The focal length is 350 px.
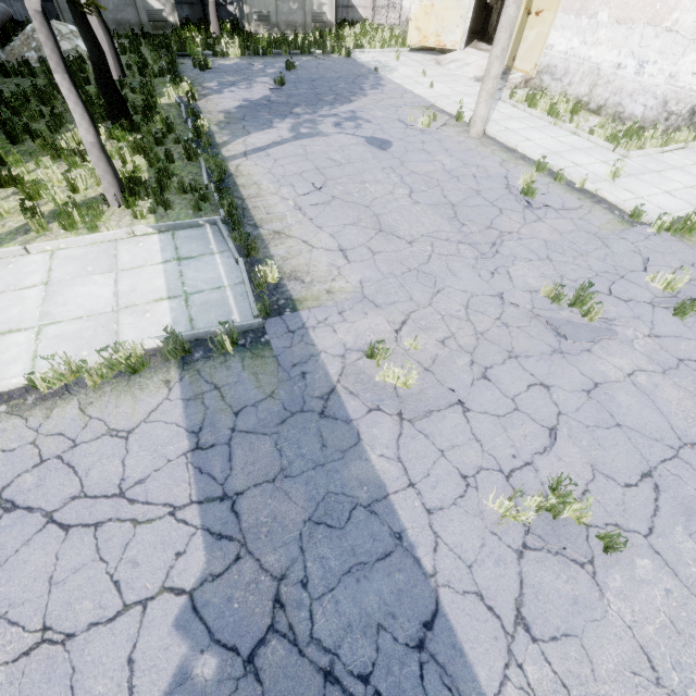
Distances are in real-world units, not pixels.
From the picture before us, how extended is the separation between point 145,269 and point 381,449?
5.02m

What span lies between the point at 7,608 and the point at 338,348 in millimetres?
4110

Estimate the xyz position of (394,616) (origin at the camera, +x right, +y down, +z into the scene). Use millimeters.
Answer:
(408, 2364, 3068)

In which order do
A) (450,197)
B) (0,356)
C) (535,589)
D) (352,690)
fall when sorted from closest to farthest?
(352,690)
(535,589)
(0,356)
(450,197)

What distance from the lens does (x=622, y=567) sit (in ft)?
11.2

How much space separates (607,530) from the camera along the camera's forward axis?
11.8ft

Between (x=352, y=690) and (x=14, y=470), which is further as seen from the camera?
(x=14, y=470)

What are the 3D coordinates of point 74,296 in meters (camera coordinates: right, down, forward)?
(-4.26, -0.80, 5.41)

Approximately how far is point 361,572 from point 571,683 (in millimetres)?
1862

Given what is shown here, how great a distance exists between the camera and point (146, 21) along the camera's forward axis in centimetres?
1820

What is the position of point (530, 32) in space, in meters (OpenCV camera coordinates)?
(7.79, -13.50, 14.88)

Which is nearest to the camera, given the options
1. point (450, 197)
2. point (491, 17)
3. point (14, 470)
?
point (14, 470)

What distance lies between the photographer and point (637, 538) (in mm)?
3588

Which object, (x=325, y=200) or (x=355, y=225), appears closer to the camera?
(x=355, y=225)

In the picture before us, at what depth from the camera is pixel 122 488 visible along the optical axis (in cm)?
364

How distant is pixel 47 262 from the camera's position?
5957 mm

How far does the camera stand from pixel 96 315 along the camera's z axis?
5215 millimetres

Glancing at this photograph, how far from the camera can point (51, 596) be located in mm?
3031

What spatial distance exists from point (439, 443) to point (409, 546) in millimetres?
1204

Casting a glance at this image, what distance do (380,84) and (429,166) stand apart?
8.24 m

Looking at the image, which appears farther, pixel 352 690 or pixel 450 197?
pixel 450 197

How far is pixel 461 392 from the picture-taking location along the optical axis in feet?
15.1

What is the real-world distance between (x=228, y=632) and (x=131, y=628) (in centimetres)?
82
